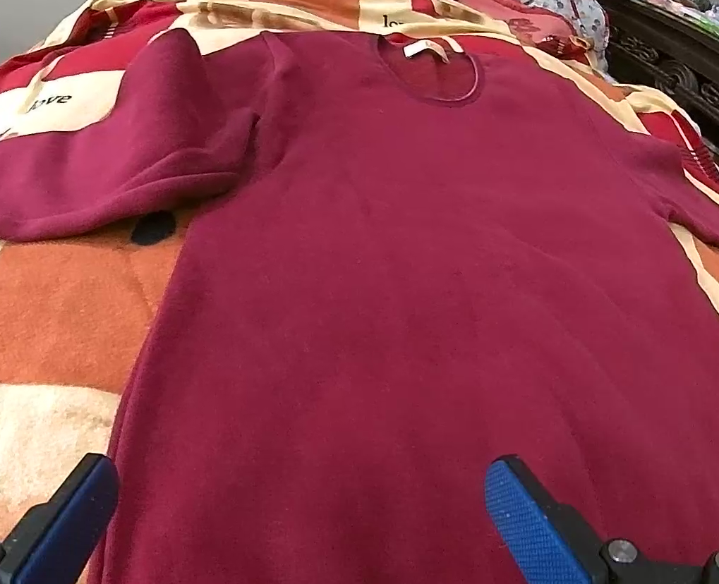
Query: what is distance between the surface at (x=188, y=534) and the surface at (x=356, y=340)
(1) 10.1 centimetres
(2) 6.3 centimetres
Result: (1)
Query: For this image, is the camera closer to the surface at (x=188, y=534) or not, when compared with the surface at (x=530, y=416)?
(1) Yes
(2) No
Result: (1)
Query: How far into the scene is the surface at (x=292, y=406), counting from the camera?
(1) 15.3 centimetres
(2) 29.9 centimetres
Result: (1)
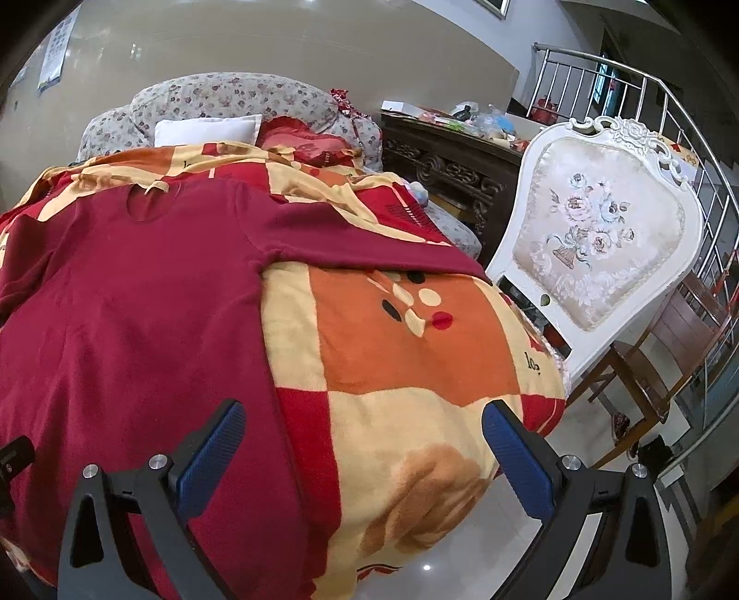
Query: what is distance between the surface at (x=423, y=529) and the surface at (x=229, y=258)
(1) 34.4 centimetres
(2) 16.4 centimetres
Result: (1)
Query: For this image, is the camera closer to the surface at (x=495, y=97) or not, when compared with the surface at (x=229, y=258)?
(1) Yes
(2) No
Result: (2)
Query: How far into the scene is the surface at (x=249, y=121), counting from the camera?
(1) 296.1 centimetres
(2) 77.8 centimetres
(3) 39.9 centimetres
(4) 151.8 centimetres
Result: (2)
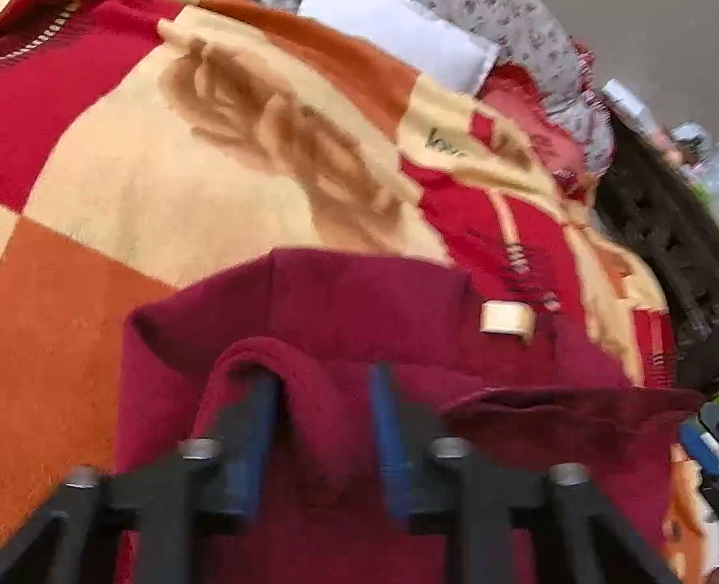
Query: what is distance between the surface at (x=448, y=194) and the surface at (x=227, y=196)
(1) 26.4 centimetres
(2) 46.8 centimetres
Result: (1)
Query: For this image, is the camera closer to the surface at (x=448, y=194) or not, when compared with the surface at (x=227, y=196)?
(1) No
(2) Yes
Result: (1)
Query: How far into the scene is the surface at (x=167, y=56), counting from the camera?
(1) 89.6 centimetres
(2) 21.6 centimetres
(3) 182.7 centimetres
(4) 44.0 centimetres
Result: (2)
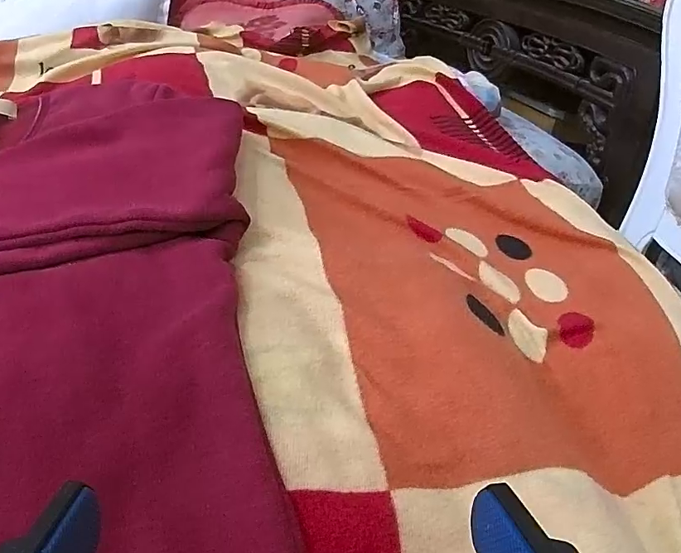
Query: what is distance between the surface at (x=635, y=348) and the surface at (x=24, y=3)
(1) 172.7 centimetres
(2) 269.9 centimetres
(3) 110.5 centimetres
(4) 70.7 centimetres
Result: (3)
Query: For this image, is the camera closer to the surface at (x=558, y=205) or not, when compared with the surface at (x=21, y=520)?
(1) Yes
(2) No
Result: (2)
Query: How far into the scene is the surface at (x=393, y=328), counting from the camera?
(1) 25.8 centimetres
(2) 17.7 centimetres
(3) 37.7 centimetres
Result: (1)
